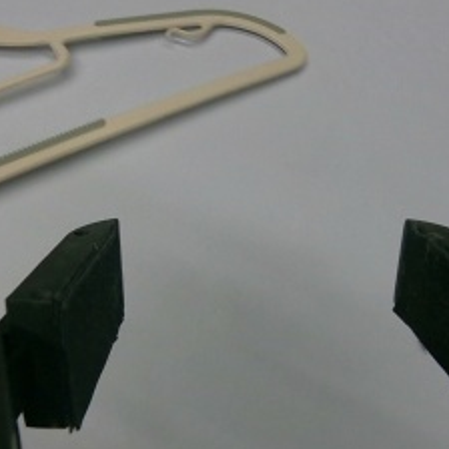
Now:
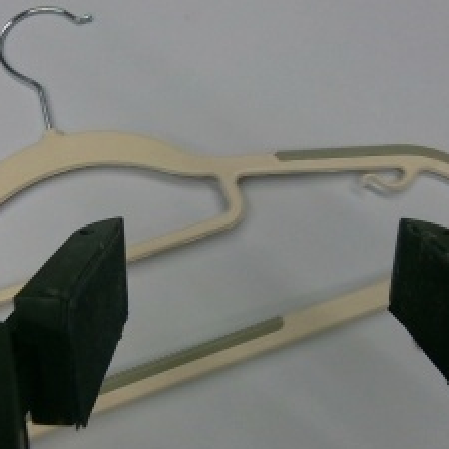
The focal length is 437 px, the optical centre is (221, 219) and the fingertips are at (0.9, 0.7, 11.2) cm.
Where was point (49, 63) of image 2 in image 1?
out of view
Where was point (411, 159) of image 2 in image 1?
[206, 17]
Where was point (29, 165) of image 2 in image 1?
out of view
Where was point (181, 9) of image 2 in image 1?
out of view
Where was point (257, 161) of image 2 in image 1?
[81, 28]
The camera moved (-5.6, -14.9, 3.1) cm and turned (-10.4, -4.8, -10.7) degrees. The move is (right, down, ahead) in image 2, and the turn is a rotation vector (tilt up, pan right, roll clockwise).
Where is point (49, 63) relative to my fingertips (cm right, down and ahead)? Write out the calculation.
Match in image 1: out of view, so can't triangulate
Depth ≈ 23.0 cm
Right of the camera = (x − centre x) × depth / focal length = (49 − 221) × 23.0 / 437 = -9.1 cm
Down from the camera = (y − centre y) × depth / focal length = (63 − 219) × 23.0 / 437 = -8.2 cm
Offset = (right, down, depth) − fingertips = (-9.1, -8.2, 23.0) − (0.9, 0.7, 11.2) = (-10.0, -8.9, 11.8) cm
Between the fingers? no
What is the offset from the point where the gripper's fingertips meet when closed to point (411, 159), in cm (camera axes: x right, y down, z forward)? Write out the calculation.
Match in image 1: (206, 17)
Lens distortion: small
Without the rotation = (206, 17) rotated by (10.4, 4.8, 10.7) degrees = (293, -86)
Shift in y = -86 − 159 = -245 px
Pixels from centre = -86 − 219 = -305 px
Depth = (focal length × move down − pixels from centre × move ahead) / shift = (437 × (-14.9) − (-305) × 3.1) / (-245) = (-6511.3 − (-945.5)) / (-245) = -5565.8 / (-245) = 22.7 cm
Right of the camera = (x − centre x) × depth / focal length = (411 − 221) × 22.7 / 437 = 9.9 cm
Down from the camera = (y − centre y) × depth / focal length = (159 − 219) × 22.7 / 437 = -3.1 cm
Offset = (right, down, depth) − fingertips = (9.9, -3.1, 22.7) − (0.9, 0.7, 11.2) = (9.0, -3.8, 11.5) cm
Between the fingers? no
